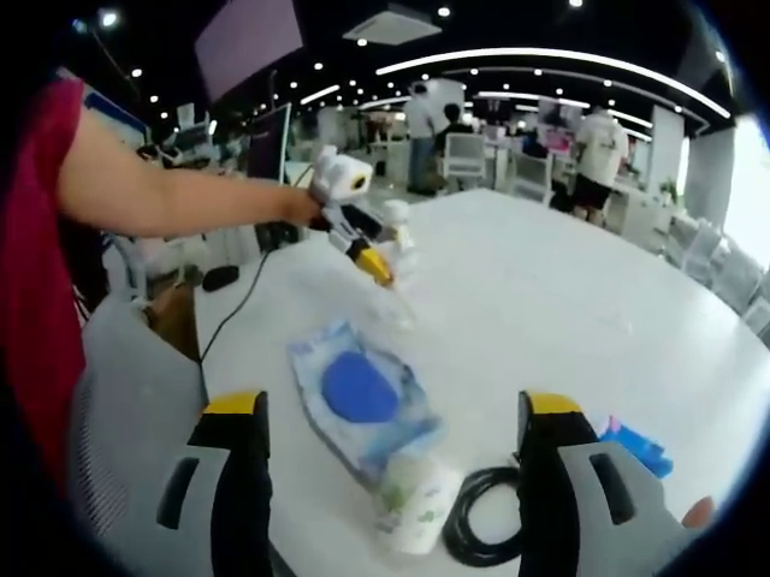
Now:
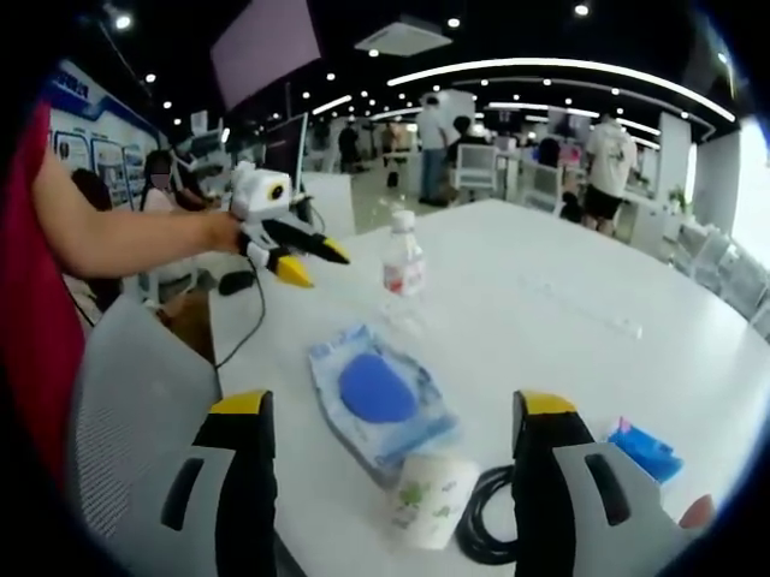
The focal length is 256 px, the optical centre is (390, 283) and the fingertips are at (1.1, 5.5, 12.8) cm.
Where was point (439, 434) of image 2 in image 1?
[423, 435]
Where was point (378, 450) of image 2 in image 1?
[361, 451]
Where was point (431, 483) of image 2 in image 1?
[415, 487]
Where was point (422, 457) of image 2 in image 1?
[406, 459]
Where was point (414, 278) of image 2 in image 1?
[406, 271]
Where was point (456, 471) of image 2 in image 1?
[440, 474]
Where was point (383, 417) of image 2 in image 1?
[365, 417]
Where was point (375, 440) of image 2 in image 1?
[358, 441]
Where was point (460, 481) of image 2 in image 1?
[444, 484]
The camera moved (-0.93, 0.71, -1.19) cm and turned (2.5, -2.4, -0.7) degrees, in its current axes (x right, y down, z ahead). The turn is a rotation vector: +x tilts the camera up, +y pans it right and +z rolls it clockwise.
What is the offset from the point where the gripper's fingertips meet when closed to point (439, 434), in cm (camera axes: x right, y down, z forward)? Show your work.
Match in image 1: (423, 435)
Lens distortion: large, but it mostly cancels out here
Without the rotation = (423, 435) rotated by (-2.5, 2.4, 0.7) degrees = (433, 452)
Disparity in y = 452 - 434 = 18 px
Pixels from centre = 452 - 283 = 169 px
Depth = (focal length * move down - pixels from centre * move ahead) / disparity = (256 * 0.71 - 169 * (-1.19)) / 18 = (181.76 - (-201.11)) / 18 = 382.87 / 18 = 21.3 cm
Right of the camera: about 4.8 cm
Down from the camera: about 14.6 cm
Offset = (right, down, depth) - fingertips = (4.8, 14.6, 21.3) - (1.1, 5.5, 12.8) = (3.7, 9.1, 8.5) cm
If I closed now, would that point be between the fingertips? no
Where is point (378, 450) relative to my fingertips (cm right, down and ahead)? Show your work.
Match in image 1: (361, 451)
Lens distortion: too large to triangulate
Depth by eye: about 21.6 cm
Right of the camera: about -1.2 cm
Down from the camera: about 16.6 cm
Offset = (right, down, depth) - fingertips = (-1.2, 16.6, 21.6) - (1.1, 5.5, 12.8) = (-2.3, 11.1, 8.8) cm
If I closed now, would that point be between the fingertips? no
